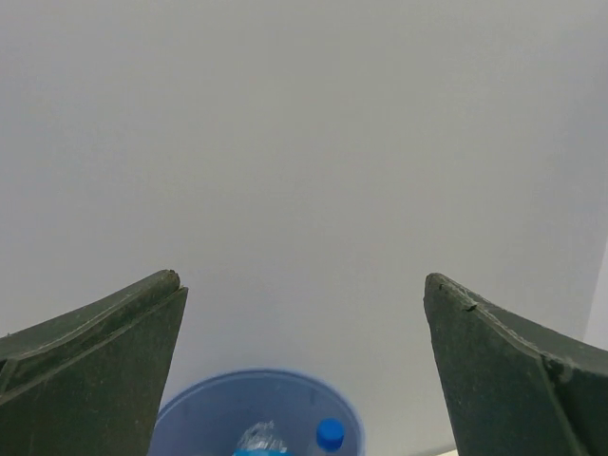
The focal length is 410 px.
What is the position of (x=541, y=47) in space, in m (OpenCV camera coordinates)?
(0.350, -0.265, 0.593)

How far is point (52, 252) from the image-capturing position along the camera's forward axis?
1.533ft

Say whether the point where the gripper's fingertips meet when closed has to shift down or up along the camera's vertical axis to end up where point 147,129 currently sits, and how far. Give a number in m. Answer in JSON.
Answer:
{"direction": "up", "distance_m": 0.128}

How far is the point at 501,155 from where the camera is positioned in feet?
2.042

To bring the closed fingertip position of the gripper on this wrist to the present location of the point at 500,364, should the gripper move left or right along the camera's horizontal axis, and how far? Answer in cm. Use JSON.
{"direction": "right", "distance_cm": 4.3}

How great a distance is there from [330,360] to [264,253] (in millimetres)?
211

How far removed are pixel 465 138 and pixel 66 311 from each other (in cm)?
57.7

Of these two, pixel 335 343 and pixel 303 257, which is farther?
pixel 335 343

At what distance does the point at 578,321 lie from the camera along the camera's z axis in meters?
0.793

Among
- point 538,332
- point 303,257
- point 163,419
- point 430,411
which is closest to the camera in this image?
point 538,332

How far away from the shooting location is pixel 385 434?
27.97 inches

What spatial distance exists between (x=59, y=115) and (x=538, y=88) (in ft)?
2.110

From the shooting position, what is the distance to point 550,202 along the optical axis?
68.5 cm

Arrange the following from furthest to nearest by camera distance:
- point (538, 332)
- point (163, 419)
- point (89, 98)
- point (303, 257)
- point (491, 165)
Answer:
point (491, 165), point (303, 257), point (163, 419), point (89, 98), point (538, 332)

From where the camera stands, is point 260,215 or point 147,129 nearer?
point 147,129

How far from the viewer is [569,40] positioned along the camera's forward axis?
0.606 m

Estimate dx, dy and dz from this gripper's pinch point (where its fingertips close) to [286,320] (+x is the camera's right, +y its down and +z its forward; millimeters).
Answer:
(-24, 113, 437)

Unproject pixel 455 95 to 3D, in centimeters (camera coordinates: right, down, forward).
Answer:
(21.2, -18.5, 56.9)

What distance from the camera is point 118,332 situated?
0.102 metres

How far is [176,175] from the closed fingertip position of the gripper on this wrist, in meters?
0.375

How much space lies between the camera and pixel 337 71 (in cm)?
50.7

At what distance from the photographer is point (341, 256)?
58.4cm

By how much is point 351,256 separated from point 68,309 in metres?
0.365

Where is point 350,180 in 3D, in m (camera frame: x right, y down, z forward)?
(0.062, -0.063, 0.555)

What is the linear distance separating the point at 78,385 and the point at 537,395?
0.090 m

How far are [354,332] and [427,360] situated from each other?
0.163 metres
